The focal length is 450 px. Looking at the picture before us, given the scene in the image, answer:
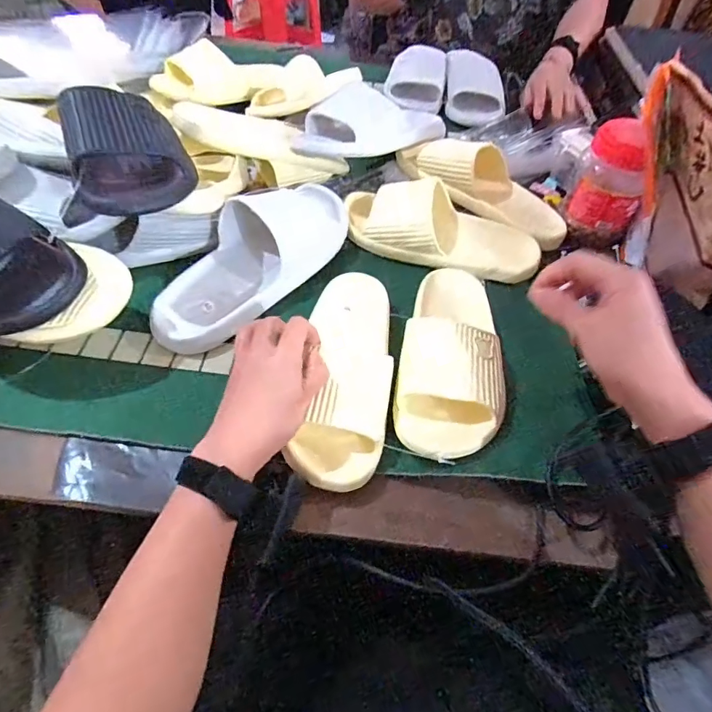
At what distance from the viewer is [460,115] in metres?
0.788

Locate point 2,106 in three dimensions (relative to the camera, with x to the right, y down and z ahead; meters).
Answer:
(-0.432, -0.305, 0.556)

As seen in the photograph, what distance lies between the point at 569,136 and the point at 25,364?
755 millimetres

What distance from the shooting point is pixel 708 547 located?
30.5 centimetres

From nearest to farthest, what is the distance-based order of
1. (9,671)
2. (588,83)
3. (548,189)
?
1. (9,671)
2. (548,189)
3. (588,83)

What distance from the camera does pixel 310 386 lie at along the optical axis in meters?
0.381

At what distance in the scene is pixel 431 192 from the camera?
55.0 cm

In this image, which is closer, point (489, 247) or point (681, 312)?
point (681, 312)

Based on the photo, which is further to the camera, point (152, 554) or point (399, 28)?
point (399, 28)

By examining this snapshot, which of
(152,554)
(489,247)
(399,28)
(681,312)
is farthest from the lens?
(399,28)

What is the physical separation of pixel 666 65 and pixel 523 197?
213 mm

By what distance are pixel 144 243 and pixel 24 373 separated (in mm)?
181

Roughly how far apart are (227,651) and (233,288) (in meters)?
0.343

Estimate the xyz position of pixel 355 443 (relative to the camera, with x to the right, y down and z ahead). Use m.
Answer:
(0.000, 0.078, 0.404)

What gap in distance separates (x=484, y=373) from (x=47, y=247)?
409 millimetres

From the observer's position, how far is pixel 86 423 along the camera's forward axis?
1.359ft

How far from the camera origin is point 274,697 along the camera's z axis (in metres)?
0.320

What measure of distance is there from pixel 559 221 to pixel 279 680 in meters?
0.603

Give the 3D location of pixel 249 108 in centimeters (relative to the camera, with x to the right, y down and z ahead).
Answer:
(-16.4, -38.1, 70.1)

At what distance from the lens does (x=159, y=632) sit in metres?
0.302

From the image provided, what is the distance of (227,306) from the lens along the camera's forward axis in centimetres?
49.6

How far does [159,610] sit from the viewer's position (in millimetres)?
307
